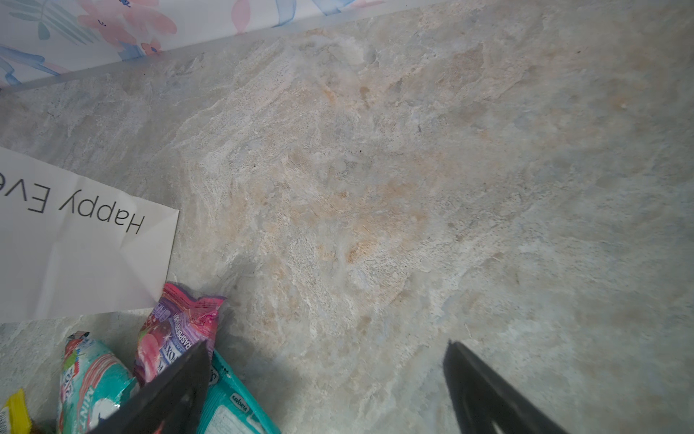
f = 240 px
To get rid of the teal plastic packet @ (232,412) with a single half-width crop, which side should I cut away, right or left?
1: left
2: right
1: left
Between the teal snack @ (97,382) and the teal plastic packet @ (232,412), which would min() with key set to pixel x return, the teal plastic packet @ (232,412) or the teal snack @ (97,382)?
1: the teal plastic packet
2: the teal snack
2: the teal snack
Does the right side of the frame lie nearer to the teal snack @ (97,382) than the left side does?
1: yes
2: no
2: no
